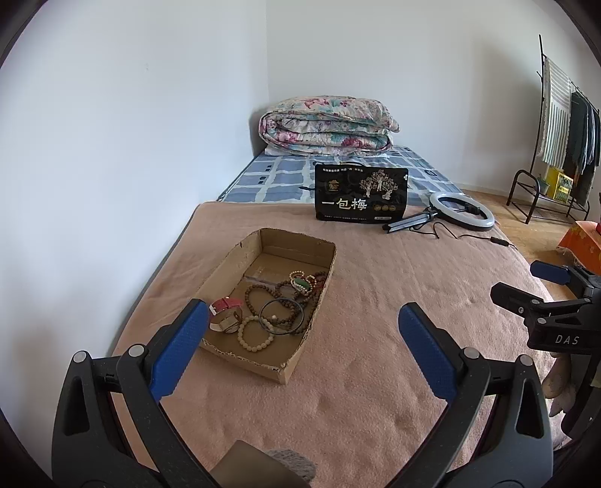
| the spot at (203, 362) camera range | 28.4 centimetres. |
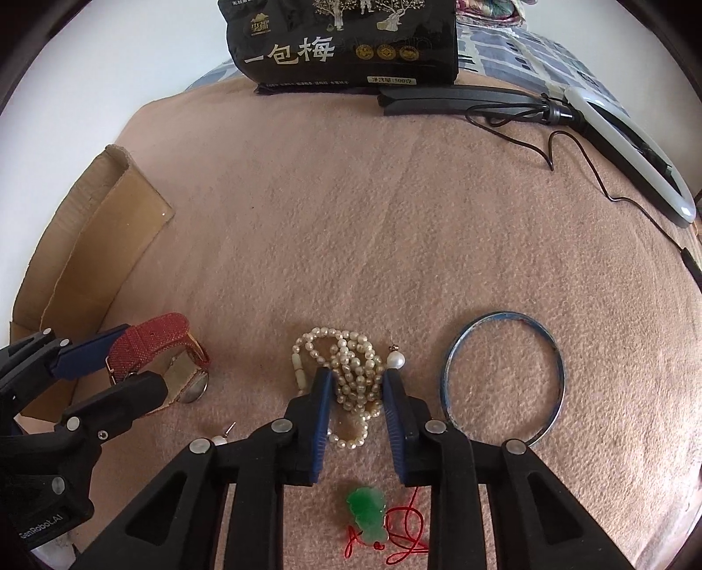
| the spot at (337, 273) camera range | 14.1 centimetres. |
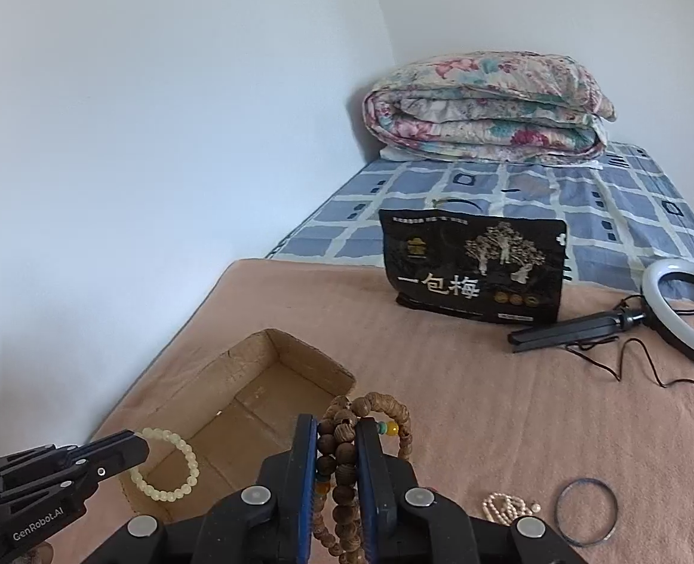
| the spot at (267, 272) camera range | 66.9 centimetres. |
